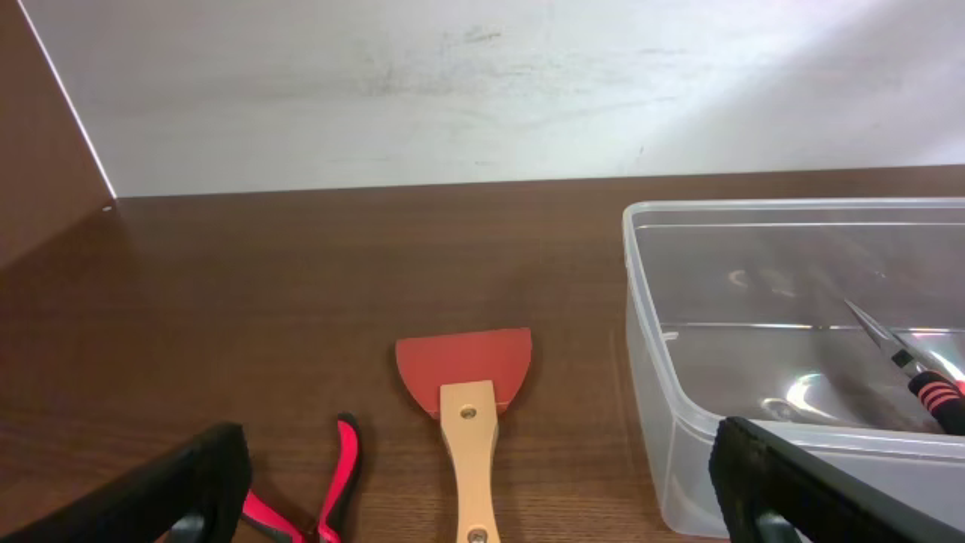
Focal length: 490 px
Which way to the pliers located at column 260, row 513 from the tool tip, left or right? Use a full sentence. Relative to the end effector, the pliers located at column 260, row 513 falls on the left.
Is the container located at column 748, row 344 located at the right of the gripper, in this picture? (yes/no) Yes.
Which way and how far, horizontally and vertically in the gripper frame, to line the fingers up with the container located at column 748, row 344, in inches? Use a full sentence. In gripper coordinates, pointing the fingers straight at the container located at column 748, row 344 calls for a shift of 7 in right and 5 in down.
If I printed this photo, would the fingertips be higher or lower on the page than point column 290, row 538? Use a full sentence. In the photo, the fingertips appear higher than point column 290, row 538.
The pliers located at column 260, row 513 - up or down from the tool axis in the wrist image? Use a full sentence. Seen from the hand camera, aiming at the pliers located at column 260, row 513 calls for a shift down.
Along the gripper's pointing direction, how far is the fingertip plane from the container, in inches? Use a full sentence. Along the tool axis, the container sits beyond the tool tip by 9 in.
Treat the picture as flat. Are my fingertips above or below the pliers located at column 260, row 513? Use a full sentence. In the picture, the fingertips are above the pliers located at column 260, row 513.
